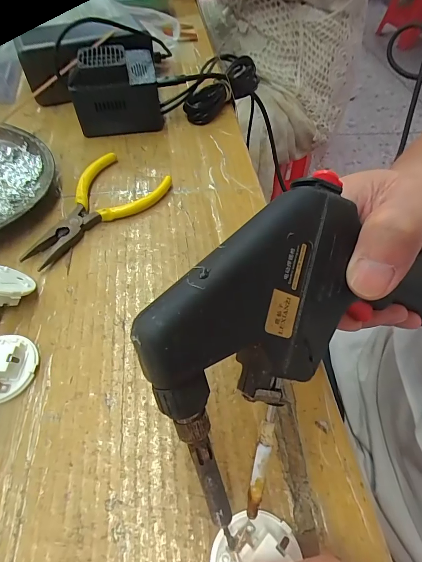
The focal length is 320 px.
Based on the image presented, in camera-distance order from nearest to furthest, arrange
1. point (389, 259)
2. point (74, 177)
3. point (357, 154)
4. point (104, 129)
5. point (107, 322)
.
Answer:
point (389, 259), point (107, 322), point (74, 177), point (104, 129), point (357, 154)

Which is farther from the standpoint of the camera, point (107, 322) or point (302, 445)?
point (107, 322)

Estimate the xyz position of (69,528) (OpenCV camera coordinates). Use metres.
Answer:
(-0.063, 0.110, 0.144)

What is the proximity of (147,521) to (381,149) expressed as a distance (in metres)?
2.00

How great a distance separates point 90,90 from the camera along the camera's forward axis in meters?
0.27

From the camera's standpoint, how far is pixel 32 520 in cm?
14.4

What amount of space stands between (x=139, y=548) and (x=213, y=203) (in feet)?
0.72

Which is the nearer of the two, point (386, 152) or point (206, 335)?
point (206, 335)

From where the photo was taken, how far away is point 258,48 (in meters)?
0.65

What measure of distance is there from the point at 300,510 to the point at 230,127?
319 mm

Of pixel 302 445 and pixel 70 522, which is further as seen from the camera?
pixel 302 445

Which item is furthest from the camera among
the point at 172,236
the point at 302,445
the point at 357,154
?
the point at 357,154

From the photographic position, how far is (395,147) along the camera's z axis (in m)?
1.74

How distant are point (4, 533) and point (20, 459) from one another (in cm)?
2.9

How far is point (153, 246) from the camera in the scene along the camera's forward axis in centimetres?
23.8

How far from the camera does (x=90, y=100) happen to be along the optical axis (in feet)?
0.92

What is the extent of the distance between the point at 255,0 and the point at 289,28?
0.08 meters

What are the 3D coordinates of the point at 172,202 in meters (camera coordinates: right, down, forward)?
(-0.031, -0.064, 0.262)

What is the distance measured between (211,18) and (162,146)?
519 millimetres

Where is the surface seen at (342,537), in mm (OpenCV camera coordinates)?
(59, 115, 145)

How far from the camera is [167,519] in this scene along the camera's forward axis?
0.483ft

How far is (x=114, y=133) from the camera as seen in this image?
0.31 meters

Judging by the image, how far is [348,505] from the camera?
0.15 meters
